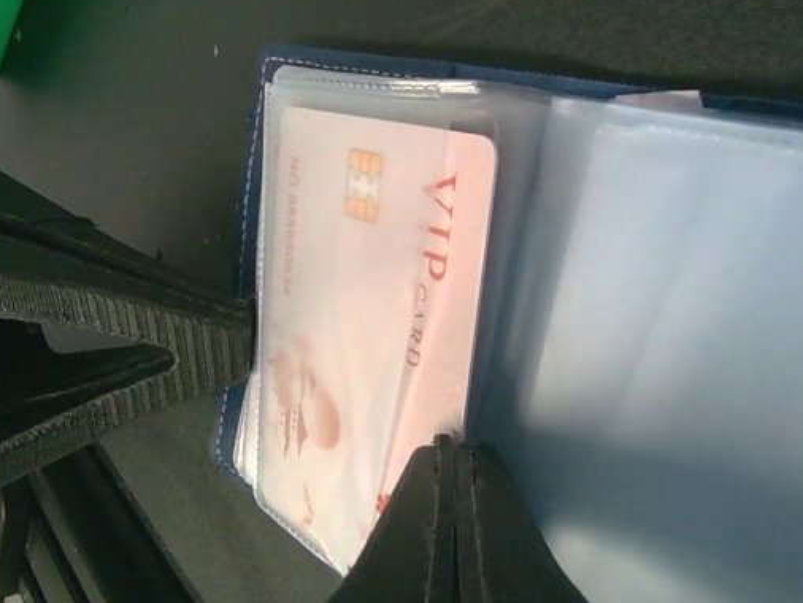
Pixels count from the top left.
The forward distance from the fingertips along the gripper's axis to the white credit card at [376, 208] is 2.6 centimetres.
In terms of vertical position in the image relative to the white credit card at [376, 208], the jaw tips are further down.
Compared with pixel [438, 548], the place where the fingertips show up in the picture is higher.
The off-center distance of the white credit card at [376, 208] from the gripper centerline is 1.3 centimetres left.
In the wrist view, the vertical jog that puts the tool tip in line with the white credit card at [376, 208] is 3.4 centimetres up.
